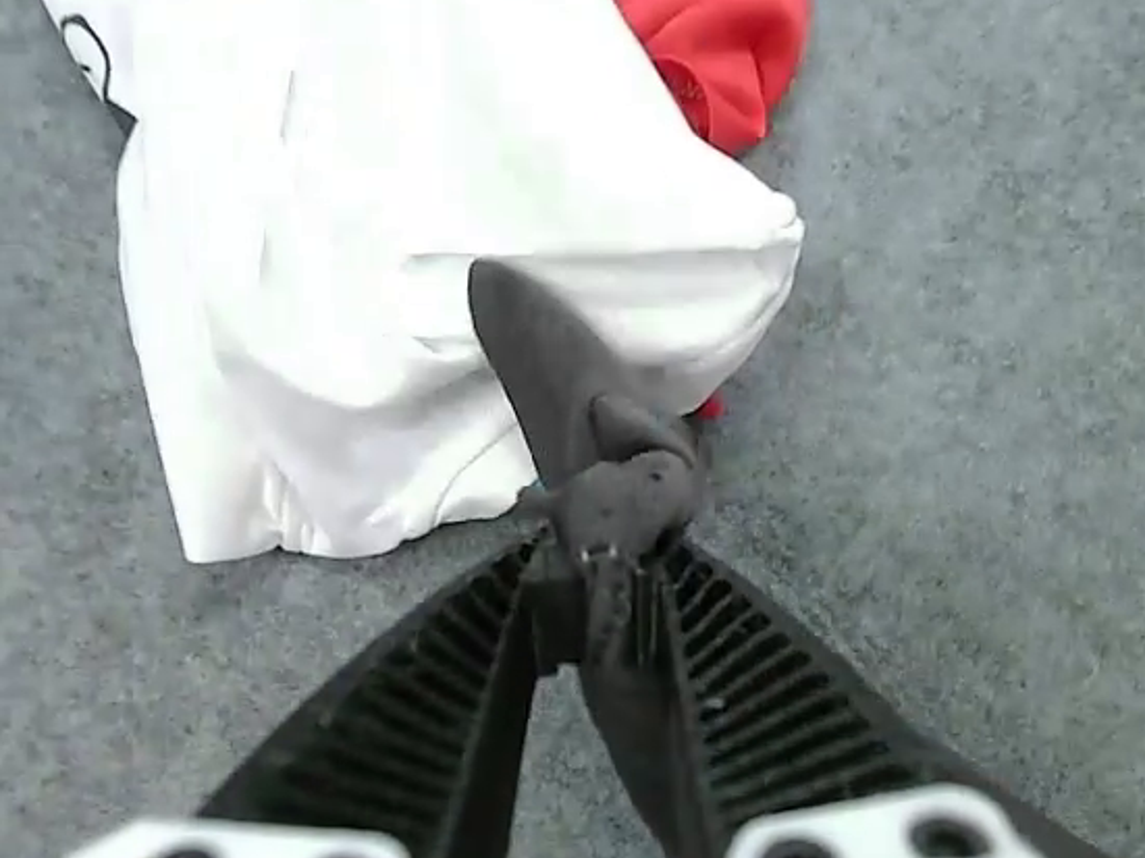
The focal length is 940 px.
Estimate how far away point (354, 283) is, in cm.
25.6
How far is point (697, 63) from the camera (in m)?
0.29
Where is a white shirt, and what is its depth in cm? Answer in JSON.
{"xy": [377, 177], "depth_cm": 26.1}
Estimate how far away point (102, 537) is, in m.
0.28
